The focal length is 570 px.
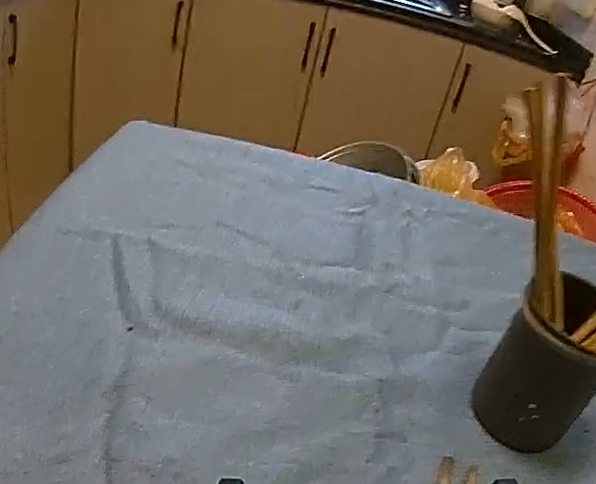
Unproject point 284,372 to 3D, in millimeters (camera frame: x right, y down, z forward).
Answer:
(-10, 84, 364)

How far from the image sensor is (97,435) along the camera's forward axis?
295 mm

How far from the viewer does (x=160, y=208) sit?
19.73 inches

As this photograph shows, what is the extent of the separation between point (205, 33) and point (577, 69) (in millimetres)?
1016

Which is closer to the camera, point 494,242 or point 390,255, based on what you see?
point 390,255

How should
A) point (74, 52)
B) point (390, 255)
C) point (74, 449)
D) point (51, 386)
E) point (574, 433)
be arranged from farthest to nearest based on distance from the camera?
point (74, 52) → point (390, 255) → point (574, 433) → point (51, 386) → point (74, 449)

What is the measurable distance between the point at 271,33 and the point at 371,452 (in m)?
1.361

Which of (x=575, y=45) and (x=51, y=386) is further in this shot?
(x=575, y=45)

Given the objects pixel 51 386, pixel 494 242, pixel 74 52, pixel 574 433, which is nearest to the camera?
pixel 51 386

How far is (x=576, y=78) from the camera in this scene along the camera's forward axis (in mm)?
1393

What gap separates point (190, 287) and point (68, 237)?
4.61 inches

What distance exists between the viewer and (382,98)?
153.3 cm

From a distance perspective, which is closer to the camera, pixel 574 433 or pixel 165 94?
pixel 574 433

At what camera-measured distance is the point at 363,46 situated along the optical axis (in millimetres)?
1469

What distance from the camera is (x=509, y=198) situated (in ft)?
3.435

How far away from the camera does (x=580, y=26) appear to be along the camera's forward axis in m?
1.474

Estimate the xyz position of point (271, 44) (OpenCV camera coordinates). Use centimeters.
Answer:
(-8.3, -54.4, 150.3)

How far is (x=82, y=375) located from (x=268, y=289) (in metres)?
0.159

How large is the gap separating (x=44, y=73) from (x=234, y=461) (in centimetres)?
146.5

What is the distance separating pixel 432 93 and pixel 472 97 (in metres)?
0.109

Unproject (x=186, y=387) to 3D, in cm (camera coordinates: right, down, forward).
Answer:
(-7.0, 8.7, 33.9)

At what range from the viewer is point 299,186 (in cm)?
58.1

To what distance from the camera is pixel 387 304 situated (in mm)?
447
